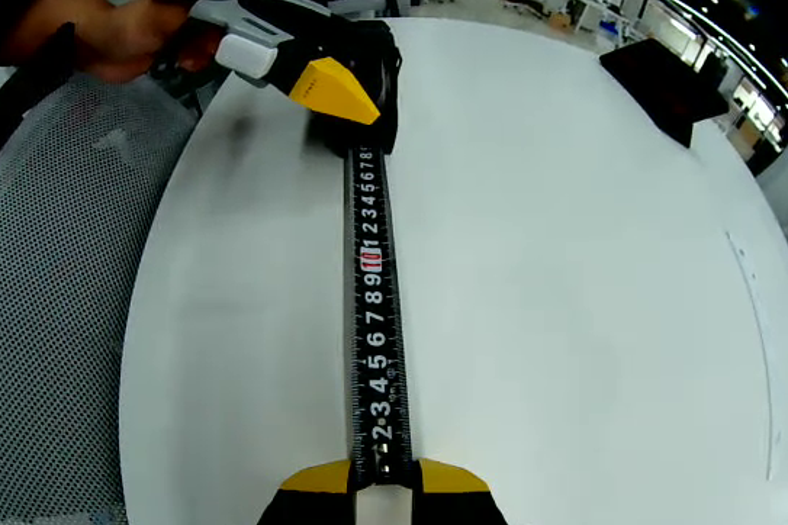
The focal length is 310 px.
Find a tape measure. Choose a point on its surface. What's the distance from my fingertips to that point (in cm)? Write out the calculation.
Where the fingertips would meet: pixel (394, 448), depth ~ 12.5 cm
Tape measure: pixel (383, 457), depth ~ 10.6 cm
Ahead = object depth - fingertip depth = 10.6 - 12.5 = -1.9 cm
Right of the fingertips ~ -0.5 cm
Down from the fingertips ~ -0.5 cm
Distance = sqrt(ahead**2 + right**2 + down**2) = sqrt((-1.9)**2 + (-0.5)**2 + (-0.5)**2) = 2.0 cm
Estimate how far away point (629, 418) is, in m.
0.12
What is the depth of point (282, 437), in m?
0.13
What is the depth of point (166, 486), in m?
0.12
